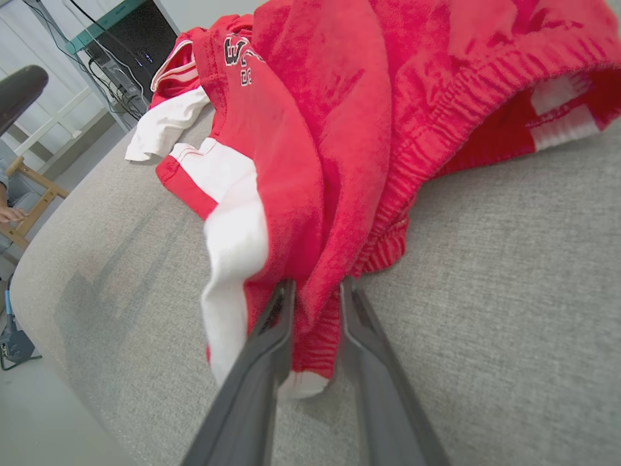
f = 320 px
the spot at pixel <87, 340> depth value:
20.8 cm.
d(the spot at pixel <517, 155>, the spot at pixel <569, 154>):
1.7 cm.
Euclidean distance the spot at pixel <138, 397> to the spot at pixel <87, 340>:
8.3 cm.
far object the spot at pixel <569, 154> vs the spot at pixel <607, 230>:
The spot at pixel <569, 154>.
